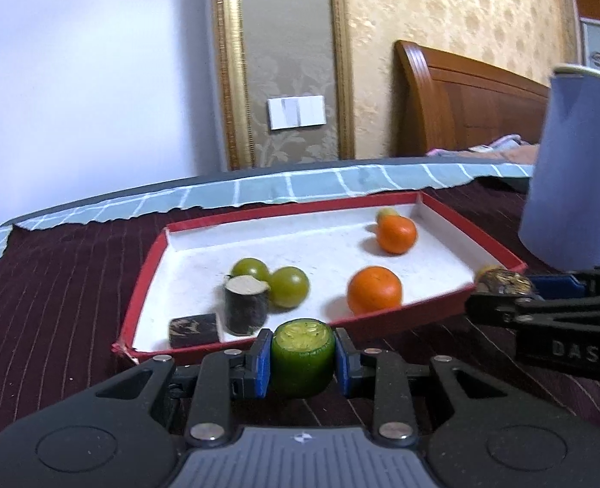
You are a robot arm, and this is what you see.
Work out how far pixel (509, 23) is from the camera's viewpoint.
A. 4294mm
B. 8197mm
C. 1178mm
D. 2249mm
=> C
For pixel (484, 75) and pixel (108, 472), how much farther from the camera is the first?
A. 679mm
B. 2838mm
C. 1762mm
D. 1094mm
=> D
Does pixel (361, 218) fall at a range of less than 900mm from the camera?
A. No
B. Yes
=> B
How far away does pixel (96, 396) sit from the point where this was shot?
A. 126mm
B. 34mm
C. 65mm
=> C
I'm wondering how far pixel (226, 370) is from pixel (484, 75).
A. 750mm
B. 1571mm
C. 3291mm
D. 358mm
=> B
